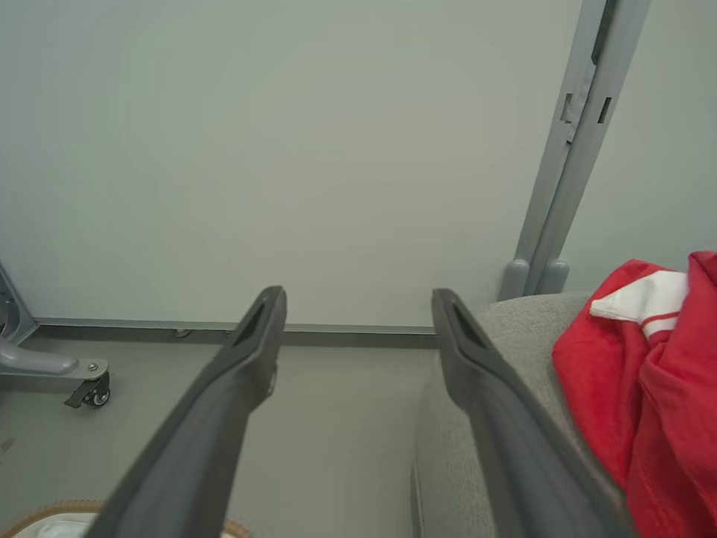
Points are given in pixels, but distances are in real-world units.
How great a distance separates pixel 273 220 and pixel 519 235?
16.11 inches

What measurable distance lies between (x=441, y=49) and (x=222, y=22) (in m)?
0.28

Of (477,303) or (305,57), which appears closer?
(305,57)

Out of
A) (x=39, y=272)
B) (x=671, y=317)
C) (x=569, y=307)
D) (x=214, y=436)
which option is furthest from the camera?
(x=39, y=272)

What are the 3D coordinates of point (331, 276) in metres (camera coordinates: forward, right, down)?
(0.659, -0.049, 0.014)

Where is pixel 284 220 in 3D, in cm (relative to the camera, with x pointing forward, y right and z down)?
(60.0, -12.3, -8.0)

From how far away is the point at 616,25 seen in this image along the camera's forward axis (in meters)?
0.46

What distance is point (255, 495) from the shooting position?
0.52 meters

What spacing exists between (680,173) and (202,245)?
0.77 m

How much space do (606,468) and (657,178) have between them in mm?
532

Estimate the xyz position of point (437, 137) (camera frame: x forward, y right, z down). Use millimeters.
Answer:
(532, 114, -191)

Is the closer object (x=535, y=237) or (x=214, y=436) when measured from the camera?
(x=214, y=436)

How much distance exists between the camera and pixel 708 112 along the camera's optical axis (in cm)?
50.8

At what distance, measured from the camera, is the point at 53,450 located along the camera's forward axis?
0.56 m

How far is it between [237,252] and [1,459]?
505mm

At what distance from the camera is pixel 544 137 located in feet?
1.76

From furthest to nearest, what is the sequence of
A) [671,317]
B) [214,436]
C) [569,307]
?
[569,307]
[671,317]
[214,436]

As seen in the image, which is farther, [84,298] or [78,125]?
[84,298]

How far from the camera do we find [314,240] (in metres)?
0.62

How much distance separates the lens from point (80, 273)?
650 mm

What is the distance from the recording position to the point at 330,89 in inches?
19.53

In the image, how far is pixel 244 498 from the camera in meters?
0.52

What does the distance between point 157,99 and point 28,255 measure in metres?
0.41
